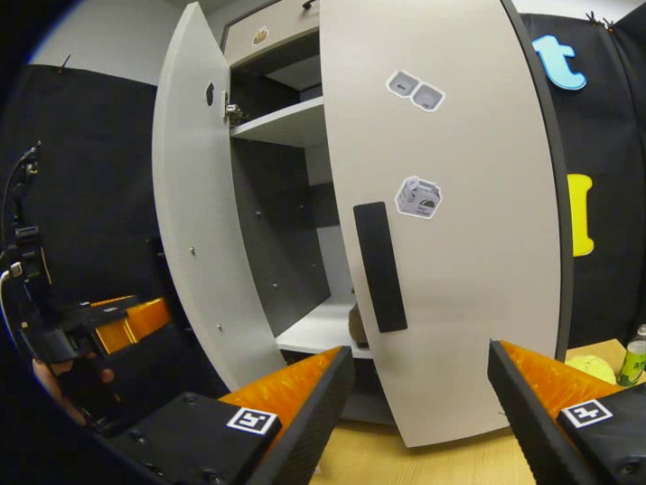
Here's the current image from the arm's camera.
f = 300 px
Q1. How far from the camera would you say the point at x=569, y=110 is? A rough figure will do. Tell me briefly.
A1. Depth: 61 cm.

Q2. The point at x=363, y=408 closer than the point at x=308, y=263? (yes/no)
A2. Yes

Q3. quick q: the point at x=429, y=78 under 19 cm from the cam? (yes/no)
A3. No

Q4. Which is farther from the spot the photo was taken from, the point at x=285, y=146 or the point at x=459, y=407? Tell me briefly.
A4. It would be the point at x=285, y=146.

